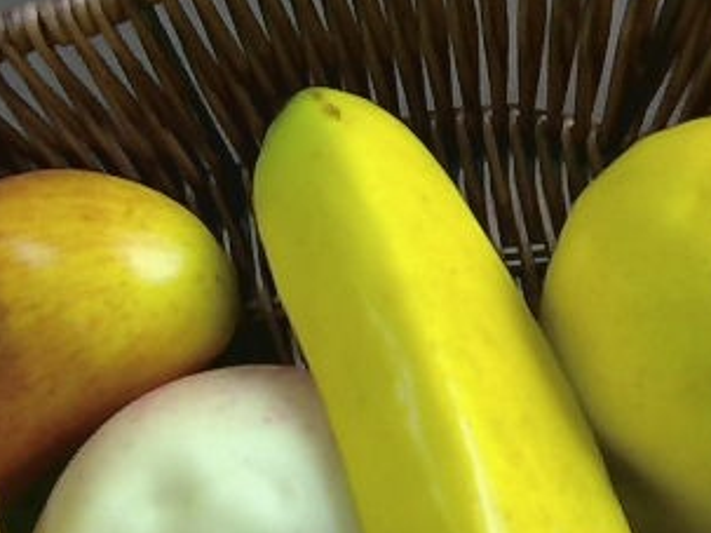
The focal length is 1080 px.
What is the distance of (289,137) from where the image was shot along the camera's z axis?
0.183m

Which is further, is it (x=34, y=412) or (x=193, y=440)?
(x=34, y=412)

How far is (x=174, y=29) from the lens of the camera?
215mm

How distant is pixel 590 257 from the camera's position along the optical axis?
0.173m

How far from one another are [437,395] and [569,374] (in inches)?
1.35

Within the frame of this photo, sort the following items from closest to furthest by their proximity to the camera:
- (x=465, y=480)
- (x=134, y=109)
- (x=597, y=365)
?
(x=465, y=480), (x=597, y=365), (x=134, y=109)

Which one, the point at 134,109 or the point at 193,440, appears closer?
the point at 193,440

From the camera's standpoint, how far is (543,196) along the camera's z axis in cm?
23.1

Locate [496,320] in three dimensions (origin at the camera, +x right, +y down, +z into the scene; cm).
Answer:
(2.1, 0.8, 16.2)

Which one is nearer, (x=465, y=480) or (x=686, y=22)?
(x=465, y=480)

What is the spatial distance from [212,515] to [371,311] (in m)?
0.042

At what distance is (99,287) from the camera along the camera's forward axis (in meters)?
0.199

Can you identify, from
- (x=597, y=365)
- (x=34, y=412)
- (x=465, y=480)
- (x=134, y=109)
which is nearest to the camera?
(x=465, y=480)

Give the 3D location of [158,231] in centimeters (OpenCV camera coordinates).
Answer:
(-3.7, -0.7, 20.6)

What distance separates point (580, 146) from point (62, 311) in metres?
0.110

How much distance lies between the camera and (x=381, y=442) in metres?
0.154

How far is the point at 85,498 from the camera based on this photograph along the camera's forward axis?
175 millimetres

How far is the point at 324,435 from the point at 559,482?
0.040m

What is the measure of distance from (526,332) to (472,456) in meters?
0.028

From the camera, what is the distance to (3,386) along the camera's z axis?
19.7 centimetres

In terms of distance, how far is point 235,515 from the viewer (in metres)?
0.168

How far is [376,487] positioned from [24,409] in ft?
0.251

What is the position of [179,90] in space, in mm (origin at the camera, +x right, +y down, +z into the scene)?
(-36, -36, 226)
